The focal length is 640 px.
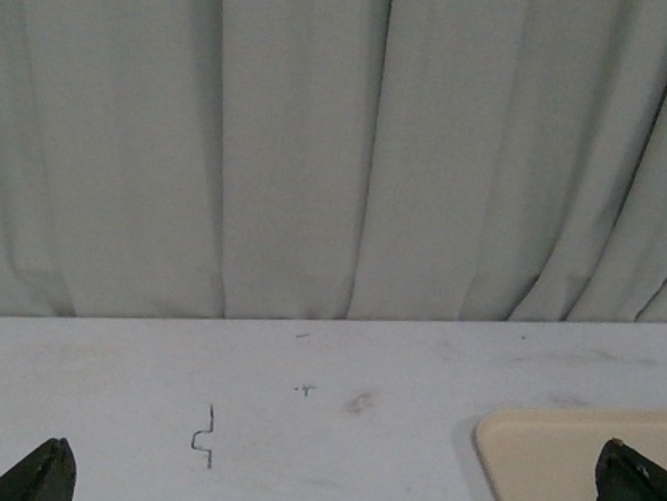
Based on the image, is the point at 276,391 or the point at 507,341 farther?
the point at 507,341

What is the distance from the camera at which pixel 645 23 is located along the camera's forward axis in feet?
1.637

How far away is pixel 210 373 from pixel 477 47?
1.067 ft

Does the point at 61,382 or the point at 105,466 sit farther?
the point at 61,382

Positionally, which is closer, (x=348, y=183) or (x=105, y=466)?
(x=105, y=466)

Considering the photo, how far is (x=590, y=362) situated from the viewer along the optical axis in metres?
0.592

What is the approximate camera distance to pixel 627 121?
21.08 inches

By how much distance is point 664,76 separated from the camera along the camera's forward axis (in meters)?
0.527

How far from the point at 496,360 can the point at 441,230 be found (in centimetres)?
12.7

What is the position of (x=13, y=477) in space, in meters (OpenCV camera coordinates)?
(-0.043, 0.030, 0.080)

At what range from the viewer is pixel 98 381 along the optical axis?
508mm

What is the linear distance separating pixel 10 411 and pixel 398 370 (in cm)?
32.1

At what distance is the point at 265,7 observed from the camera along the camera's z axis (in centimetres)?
45.2

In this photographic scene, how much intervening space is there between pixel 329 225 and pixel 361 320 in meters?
0.117

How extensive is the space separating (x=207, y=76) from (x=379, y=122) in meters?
0.133

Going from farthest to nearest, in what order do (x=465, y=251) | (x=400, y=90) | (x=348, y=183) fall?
1. (x=465, y=251)
2. (x=348, y=183)
3. (x=400, y=90)

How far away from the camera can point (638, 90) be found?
524 mm

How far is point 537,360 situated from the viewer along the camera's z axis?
0.588 m

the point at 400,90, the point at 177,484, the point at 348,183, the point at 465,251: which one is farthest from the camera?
the point at 465,251

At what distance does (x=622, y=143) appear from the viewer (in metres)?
0.545

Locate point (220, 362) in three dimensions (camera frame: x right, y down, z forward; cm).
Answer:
(-9.8, 9.7, 54.5)

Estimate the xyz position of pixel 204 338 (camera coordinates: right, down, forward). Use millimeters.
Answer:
(-119, 80, 576)

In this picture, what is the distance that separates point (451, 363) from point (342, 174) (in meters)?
0.193
